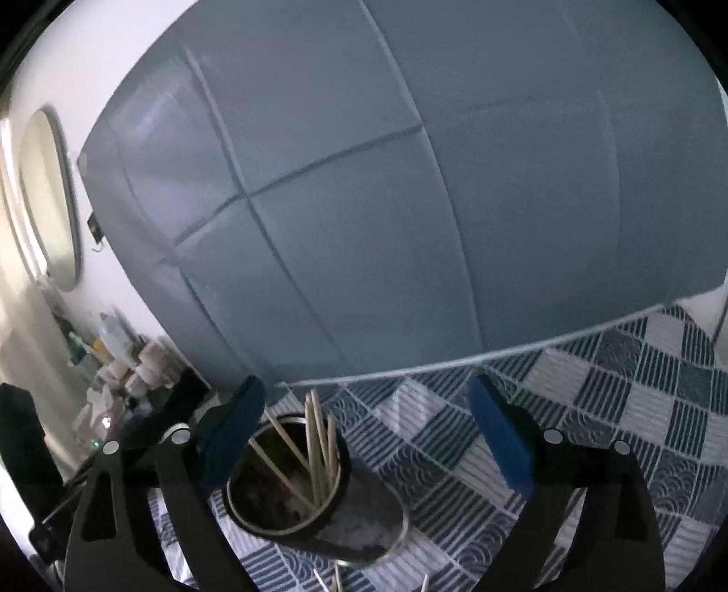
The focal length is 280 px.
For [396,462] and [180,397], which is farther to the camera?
[180,397]

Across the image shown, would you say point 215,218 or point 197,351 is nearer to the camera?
point 215,218

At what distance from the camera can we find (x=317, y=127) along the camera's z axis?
0.237 metres

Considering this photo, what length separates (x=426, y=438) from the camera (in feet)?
1.029

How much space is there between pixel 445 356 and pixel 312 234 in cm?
24.6

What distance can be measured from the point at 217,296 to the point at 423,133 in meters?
0.365

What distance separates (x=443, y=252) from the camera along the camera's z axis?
29.2 centimetres

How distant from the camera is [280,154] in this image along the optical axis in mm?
258

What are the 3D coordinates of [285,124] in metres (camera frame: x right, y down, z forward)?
(-0.081, -0.184, 0.239)

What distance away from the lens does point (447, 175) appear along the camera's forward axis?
244 millimetres

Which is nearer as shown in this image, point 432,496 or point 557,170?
point 557,170

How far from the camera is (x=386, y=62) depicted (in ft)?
0.620

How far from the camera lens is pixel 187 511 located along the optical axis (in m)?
0.041

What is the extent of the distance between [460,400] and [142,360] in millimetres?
641

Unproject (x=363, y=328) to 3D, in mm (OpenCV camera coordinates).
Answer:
(0, 34, 379)

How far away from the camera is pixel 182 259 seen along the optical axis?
1.207ft

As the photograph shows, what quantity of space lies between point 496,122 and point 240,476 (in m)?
0.383

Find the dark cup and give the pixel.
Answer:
(296, 492)
